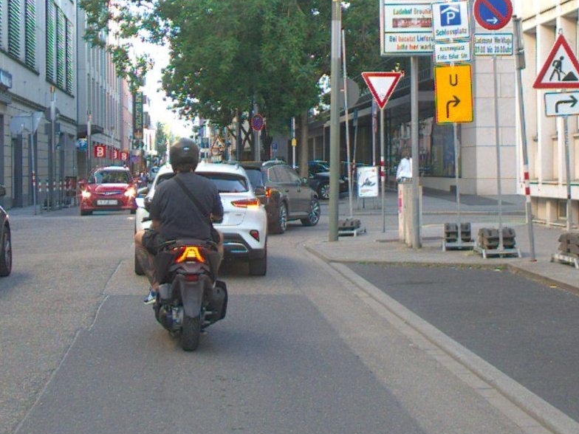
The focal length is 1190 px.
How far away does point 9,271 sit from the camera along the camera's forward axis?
640 inches

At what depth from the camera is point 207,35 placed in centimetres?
3776

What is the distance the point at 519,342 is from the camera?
33.8 feet

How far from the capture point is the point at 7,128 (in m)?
44.0

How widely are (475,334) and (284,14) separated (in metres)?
31.3

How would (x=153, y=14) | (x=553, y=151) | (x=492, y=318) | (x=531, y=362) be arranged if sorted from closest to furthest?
(x=531, y=362) → (x=492, y=318) → (x=553, y=151) → (x=153, y=14)

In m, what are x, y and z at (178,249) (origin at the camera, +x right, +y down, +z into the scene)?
(-0.92, 0.26, 9.82)

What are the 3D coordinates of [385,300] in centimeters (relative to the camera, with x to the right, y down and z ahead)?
(108, 91, 1368)

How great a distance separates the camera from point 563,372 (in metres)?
8.88

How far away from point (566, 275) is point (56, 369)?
7427 millimetres

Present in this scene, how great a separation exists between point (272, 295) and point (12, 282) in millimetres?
3765

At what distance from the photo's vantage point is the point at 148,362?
30.4ft

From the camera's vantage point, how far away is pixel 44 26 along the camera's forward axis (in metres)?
55.9

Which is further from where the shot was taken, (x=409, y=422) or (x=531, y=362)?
(x=531, y=362)

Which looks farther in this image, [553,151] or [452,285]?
[553,151]

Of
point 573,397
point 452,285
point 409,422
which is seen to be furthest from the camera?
point 452,285

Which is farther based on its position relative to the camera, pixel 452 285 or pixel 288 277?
pixel 288 277

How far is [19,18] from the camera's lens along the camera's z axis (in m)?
48.8

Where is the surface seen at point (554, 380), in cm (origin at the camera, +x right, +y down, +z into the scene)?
(190, 111, 863)

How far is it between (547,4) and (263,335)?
14.8m

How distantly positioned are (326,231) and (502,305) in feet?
44.2

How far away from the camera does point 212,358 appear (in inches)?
374

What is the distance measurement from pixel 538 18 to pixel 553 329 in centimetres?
1397
